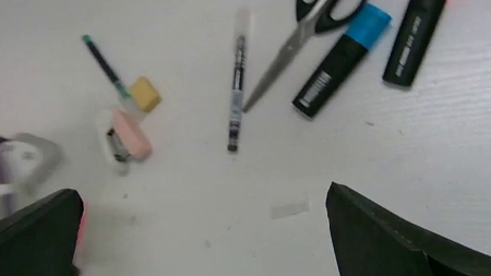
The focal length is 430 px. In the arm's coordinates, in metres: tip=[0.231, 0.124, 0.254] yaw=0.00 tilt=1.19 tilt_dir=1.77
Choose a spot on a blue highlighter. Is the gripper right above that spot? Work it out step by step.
Blue highlighter: at (367, 27)
Going straight down, the gripper lands at: (345, 229)
Gap right in the picture ~ 0.037 m
Gap up in the picture ~ 0.160 m
Picture right, in the arm's axes = (cos(yaw), sin(yaw)) = (cos(0.00), sin(0.00)) = (1.000, 0.000)
Picture up, in the arm's axes = (-sin(yaw), cos(yaw)) = (0.000, 1.000)
Move = gap right * picture right + gap up * picture up = 0.037 * (1.000, 0.000) + 0.160 * (0.000, 1.000) = (0.037, 0.160) m
New position = tip + move = (0.231, 0.124) + (0.037, 0.160) = (0.268, 0.284) m
Distance to move = sqrt(0.037**2 + 0.160**2) = 0.164 m
Lined up (within 0.02 m)? 0.164 >= 0.02, so no
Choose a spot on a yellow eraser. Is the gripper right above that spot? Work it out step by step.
Yellow eraser: at (142, 91)
Going straight down, the gripper lands at: (345, 229)
Gap right in the picture ~ -0.190 m
Gap up in the picture ~ 0.149 m
Picture right, in the arm's axes = (cos(yaw), sin(yaw)) = (cos(0.00), sin(0.00)) = (1.000, 0.000)
Picture up, in the arm's axes = (-sin(yaw), cos(yaw)) = (0.000, 1.000)
Move = gap right * picture right + gap up * picture up = -0.190 * (1.000, 0.000) + 0.149 * (0.000, 1.000) = (-0.190, 0.149) m
New position = tip + move = (0.231, 0.124) + (-0.190, 0.149) = (0.041, 0.273) m
Distance to move = sqrt((-0.190)**2 + 0.149**2) = 0.241 m
Lined up (within 0.02 m)? 0.241 >= 0.02, so no
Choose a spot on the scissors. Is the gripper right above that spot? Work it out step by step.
Scissors: at (314, 16)
Going straight down, the gripper lands at: (345, 229)
Gap right in the picture ~ -0.007 m
Gap up in the picture ~ 0.187 m
Picture right, in the arm's axes = (cos(yaw), sin(yaw)) = (cos(0.00), sin(0.00)) = (1.000, 0.000)
Picture up, in the arm's axes = (-sin(yaw), cos(yaw)) = (0.000, 1.000)
Move = gap right * picture right + gap up * picture up = -0.007 * (1.000, 0.000) + 0.187 * (0.000, 1.000) = (-0.007, 0.187) m
New position = tip + move = (0.231, 0.124) + (-0.007, 0.187) = (0.224, 0.311) m
Distance to move = sqrt((-0.007)**2 + 0.187**2) = 0.187 m
Lined up (within 0.02 m)? 0.187 >= 0.02, so no
